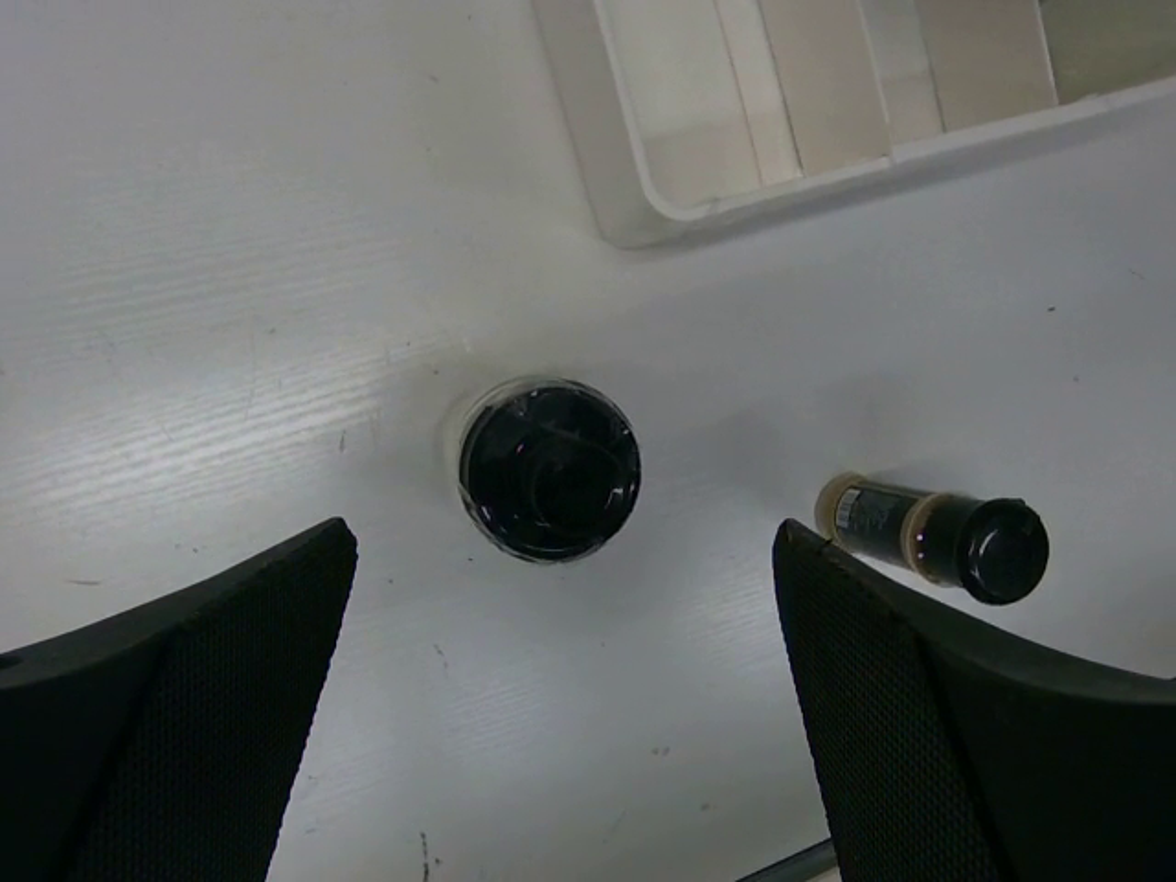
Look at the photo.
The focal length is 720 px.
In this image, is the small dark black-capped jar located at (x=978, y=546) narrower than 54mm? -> yes
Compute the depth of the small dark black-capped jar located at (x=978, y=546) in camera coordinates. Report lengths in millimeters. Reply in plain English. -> The small dark black-capped jar located at (x=978, y=546) sits about 267mm away.
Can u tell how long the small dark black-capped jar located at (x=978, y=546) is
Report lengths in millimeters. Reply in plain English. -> Estimated 107mm.
